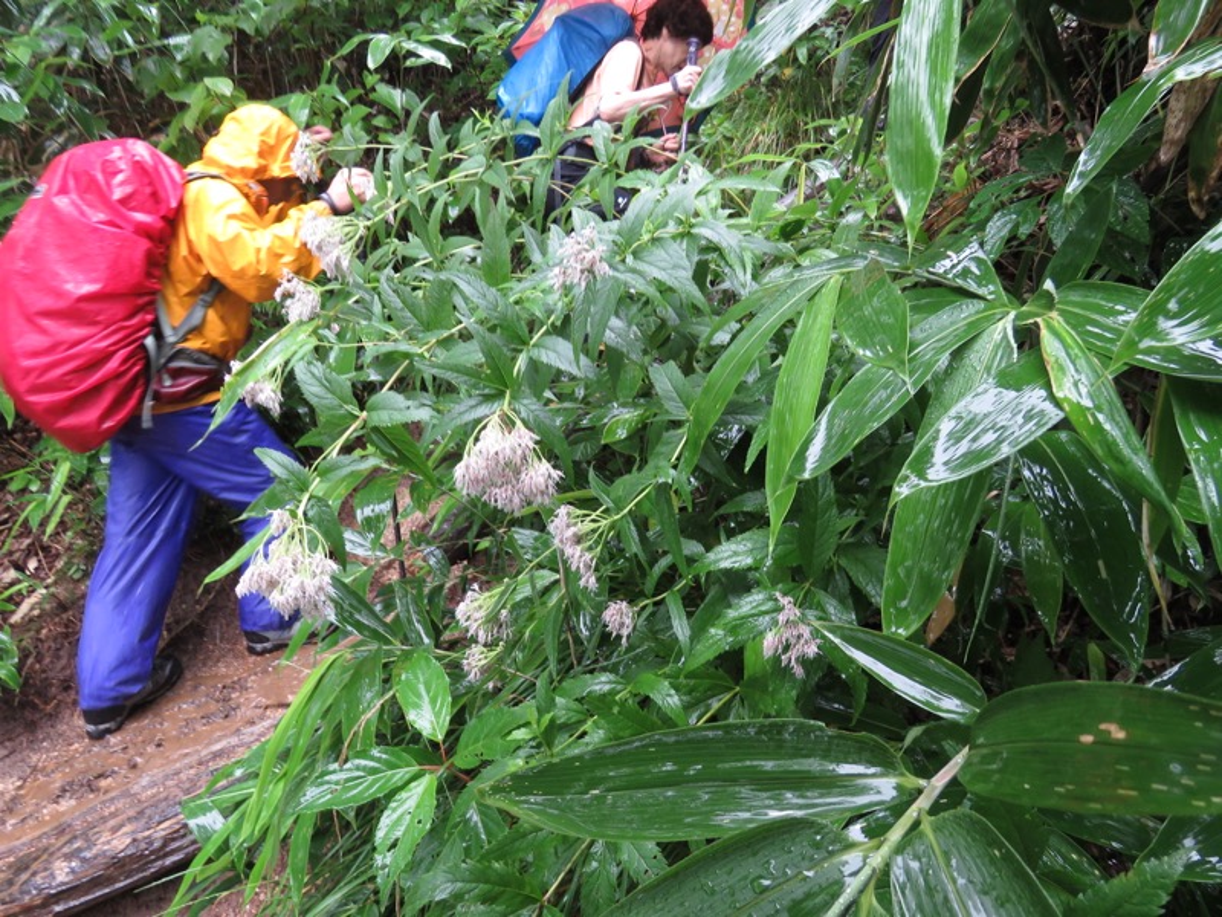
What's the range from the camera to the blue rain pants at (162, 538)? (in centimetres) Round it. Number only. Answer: 205
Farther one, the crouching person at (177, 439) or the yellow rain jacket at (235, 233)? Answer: crouching person
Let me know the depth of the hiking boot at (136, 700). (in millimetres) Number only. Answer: 2088
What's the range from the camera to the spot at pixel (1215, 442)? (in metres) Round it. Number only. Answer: 0.58
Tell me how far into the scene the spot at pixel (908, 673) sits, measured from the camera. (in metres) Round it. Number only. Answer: 0.63
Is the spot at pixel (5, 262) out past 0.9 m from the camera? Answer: yes
